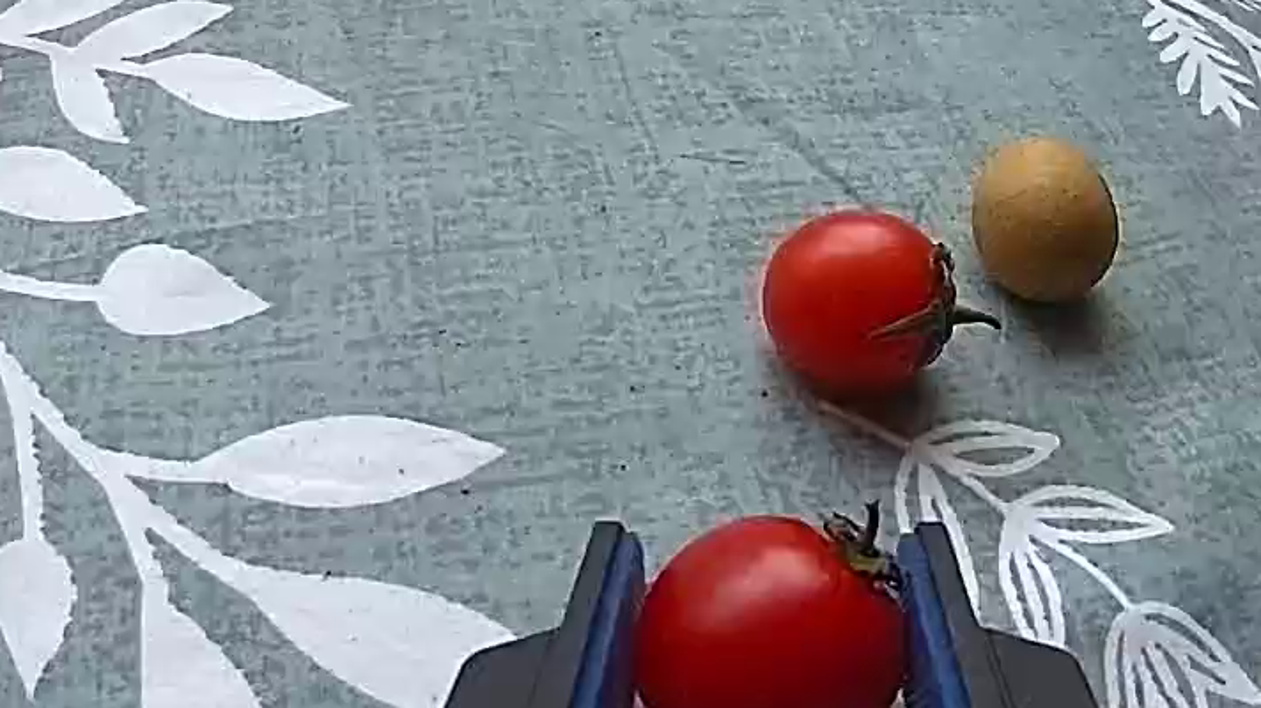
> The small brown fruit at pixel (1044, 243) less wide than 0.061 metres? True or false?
true
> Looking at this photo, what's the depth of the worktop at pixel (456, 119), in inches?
7.5 inches
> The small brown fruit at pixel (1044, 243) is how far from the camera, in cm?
17.3 centimetres
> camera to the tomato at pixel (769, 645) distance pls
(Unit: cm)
10.4 centimetres
